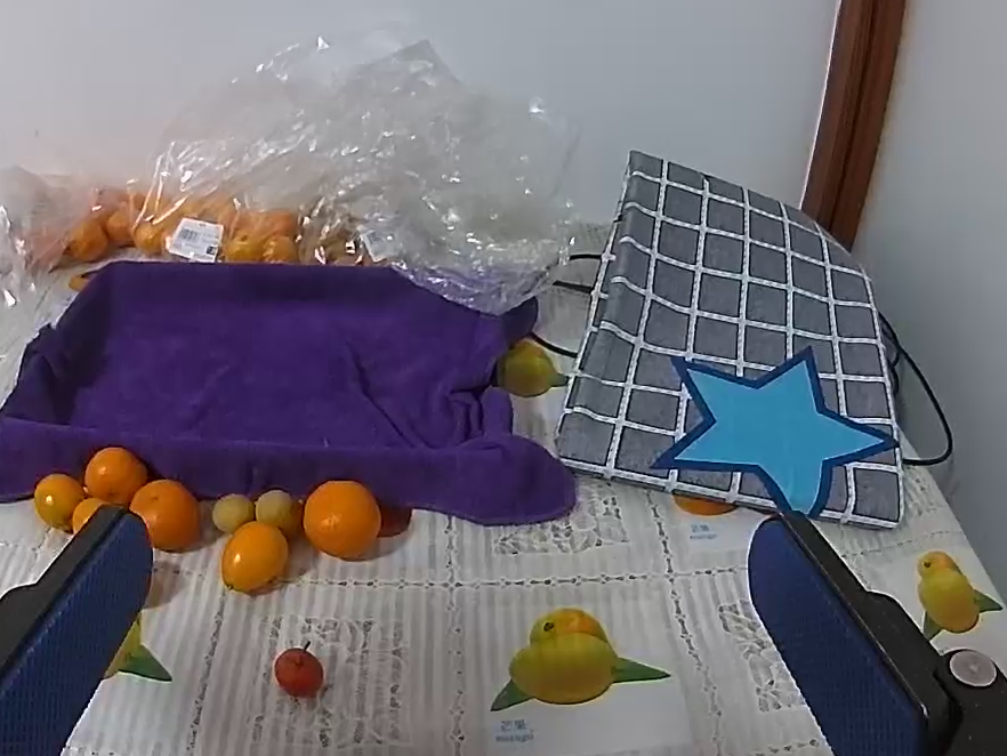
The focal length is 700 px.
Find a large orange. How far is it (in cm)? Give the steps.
Position in the image: (338, 515)
Endpoints: (303, 520), (380, 520)
Apparent size = 380 − 303 = 77 px
Physical size ≈ 4.2 cm
Distance = focal length × physical size / apparent size = 700 × 4.2 / 77 = 38.2 cm
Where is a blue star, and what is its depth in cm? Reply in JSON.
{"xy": [770, 428], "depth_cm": 43.2}
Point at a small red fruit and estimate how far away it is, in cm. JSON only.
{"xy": [300, 675], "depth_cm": 29.3}
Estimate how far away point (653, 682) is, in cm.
30.5
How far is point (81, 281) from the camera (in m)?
0.59
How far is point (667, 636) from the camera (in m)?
0.33
